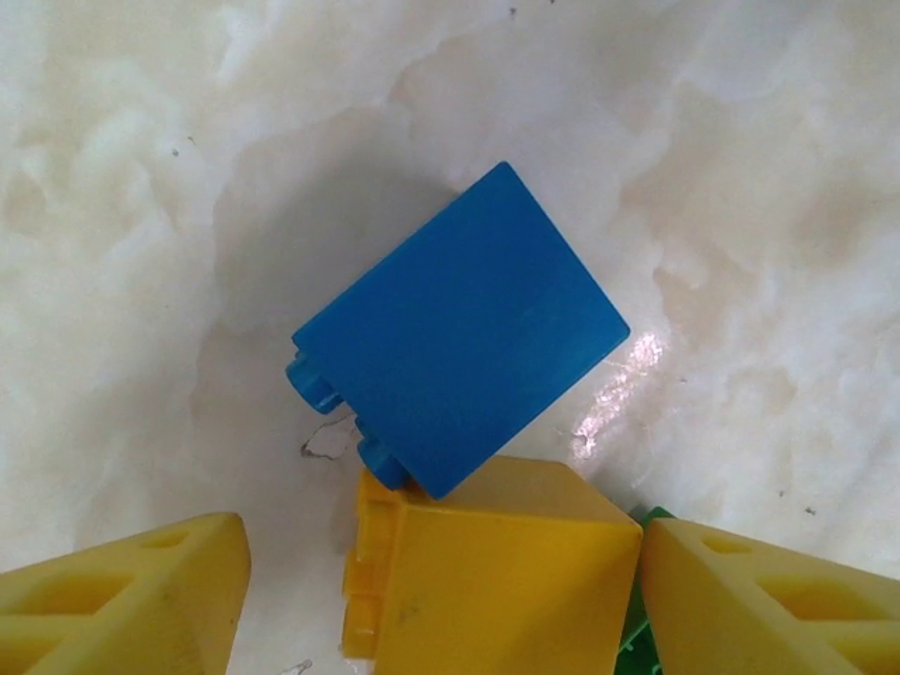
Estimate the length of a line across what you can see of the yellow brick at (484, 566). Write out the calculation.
True span ≈ 4.6 cm
Opposite edges: (346, 566), (636, 566)
Span in the image = 636 - 346 = 290 px
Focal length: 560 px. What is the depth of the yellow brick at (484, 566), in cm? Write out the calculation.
Distance from the camera = focal length · true span / span in the image = 560 · 4.6 / 290 = 8.9 cm
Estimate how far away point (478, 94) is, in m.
0.105
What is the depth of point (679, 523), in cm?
8.5
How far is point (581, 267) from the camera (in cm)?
7.9
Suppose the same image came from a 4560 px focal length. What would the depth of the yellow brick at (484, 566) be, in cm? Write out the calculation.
Distance from the camera = focal length · true span / span in the image = 4560 · 4.6 / 290 = 72.3 cm
